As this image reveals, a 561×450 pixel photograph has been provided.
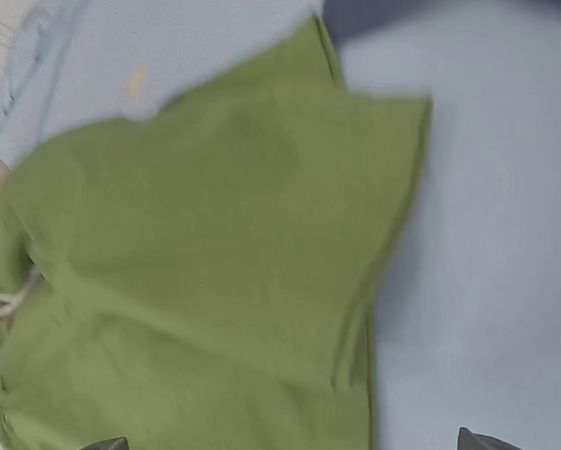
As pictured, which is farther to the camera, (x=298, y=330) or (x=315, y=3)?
(x=315, y=3)

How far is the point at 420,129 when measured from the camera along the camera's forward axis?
127 millimetres

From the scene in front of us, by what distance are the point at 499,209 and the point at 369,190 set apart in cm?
4.8

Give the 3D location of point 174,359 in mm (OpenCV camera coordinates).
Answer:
(-60, 74, 183)

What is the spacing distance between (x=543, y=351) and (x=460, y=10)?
147 mm

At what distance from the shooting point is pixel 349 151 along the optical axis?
0.138 meters

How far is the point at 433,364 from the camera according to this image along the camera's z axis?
11.4cm

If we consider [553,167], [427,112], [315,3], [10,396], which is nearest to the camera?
[553,167]

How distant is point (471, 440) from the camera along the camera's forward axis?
0.076m

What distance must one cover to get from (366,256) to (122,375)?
0.599ft

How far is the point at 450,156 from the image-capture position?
5.12 inches

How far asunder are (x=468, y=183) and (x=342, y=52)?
9.8cm

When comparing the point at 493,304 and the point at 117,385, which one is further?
the point at 117,385

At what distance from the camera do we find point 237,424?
14.8cm

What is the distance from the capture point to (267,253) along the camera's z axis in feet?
0.446

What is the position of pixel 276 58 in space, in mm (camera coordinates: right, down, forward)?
(-3, -95, 194)

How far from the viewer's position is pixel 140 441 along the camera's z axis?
17.9 cm

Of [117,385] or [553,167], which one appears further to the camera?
[117,385]

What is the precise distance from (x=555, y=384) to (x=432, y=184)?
0.278 ft

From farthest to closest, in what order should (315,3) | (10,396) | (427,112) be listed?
(10,396) > (315,3) > (427,112)

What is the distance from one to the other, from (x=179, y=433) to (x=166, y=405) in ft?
0.062

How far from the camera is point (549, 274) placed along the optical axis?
0.325 feet

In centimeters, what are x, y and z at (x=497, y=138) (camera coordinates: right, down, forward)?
(8.2, -3.4, 12.0)
